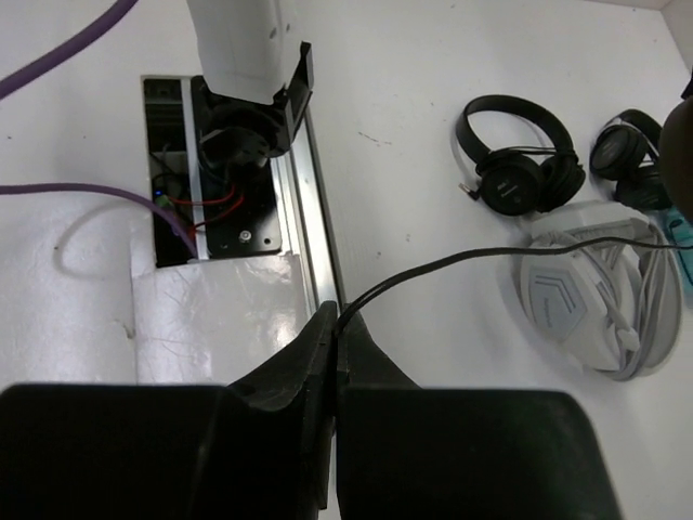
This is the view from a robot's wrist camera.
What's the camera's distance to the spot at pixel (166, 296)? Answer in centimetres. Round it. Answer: around 37 cm
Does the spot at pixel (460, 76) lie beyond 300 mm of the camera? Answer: yes
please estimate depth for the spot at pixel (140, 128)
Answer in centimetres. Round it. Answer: around 41 cm
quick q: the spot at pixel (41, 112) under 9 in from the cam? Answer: no
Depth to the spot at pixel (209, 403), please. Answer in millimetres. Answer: around 33 mm
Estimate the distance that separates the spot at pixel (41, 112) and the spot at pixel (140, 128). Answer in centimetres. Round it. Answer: around 8 cm
